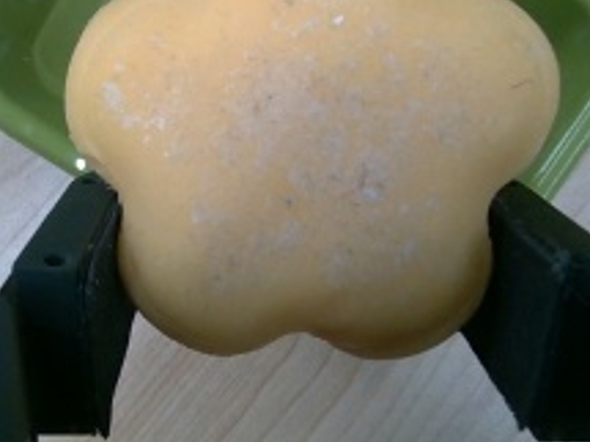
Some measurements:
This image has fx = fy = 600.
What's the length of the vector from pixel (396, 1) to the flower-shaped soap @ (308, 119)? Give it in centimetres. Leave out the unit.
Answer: 1.9
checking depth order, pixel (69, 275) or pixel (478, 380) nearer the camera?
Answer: pixel (69, 275)
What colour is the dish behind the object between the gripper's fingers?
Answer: Green
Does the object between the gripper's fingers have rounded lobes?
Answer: Yes, its outline is made of rounded lobes.
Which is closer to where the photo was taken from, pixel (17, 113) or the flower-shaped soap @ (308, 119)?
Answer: flower-shaped soap @ (308, 119)
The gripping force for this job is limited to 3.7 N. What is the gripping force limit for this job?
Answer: The gripping force limit is 3.7 N.
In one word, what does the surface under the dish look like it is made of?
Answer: Wood
